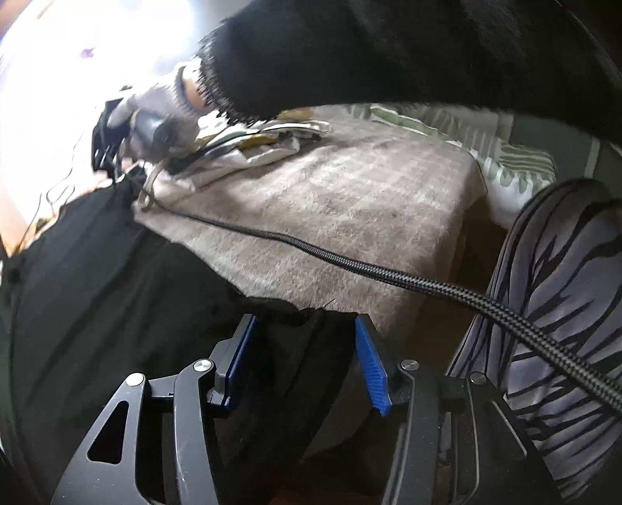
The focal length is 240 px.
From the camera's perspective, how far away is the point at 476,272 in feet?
1.551

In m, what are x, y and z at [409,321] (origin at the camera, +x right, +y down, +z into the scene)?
(0.066, 0.041, 0.141)

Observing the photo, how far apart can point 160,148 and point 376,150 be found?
0.294 meters

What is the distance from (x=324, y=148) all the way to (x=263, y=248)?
0.748 feet

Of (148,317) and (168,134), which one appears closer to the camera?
(148,317)

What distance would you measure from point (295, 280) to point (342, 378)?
69 mm

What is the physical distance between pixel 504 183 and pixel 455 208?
311 mm

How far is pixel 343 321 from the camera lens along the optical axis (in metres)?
0.112

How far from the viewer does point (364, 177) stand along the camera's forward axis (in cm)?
25.4

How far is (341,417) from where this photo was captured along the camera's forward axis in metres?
0.096

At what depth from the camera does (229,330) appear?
0.362ft

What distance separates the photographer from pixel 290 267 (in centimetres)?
15.6

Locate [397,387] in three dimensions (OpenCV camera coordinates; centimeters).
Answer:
(3.0, 4.3, 6.7)

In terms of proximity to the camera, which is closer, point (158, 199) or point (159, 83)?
point (159, 83)

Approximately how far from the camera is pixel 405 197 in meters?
0.222

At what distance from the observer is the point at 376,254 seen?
0.162 meters

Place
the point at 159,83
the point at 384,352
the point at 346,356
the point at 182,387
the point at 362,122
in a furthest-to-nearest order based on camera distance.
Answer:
the point at 362,122
the point at 159,83
the point at 346,356
the point at 384,352
the point at 182,387

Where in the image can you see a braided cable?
[389, 272]
